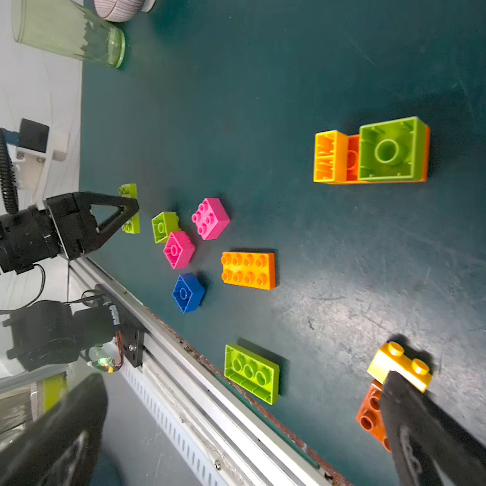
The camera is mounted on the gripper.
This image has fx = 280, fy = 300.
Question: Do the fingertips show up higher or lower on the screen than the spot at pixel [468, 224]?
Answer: lower

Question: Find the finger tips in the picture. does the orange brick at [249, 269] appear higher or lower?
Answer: higher

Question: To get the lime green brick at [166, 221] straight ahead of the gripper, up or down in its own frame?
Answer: down

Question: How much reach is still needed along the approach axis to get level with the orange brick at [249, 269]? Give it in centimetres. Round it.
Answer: 17 cm

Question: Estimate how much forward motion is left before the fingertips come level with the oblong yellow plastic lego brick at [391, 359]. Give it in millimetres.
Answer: 69 mm

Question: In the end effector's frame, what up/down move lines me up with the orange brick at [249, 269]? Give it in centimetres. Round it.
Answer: 7 cm down

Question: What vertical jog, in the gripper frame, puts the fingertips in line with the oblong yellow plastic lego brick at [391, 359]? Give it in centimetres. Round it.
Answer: 7 cm down

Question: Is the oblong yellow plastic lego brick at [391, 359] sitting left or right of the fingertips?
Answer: right

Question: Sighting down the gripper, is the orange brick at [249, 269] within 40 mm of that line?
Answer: no

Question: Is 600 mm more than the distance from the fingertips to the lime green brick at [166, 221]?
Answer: yes

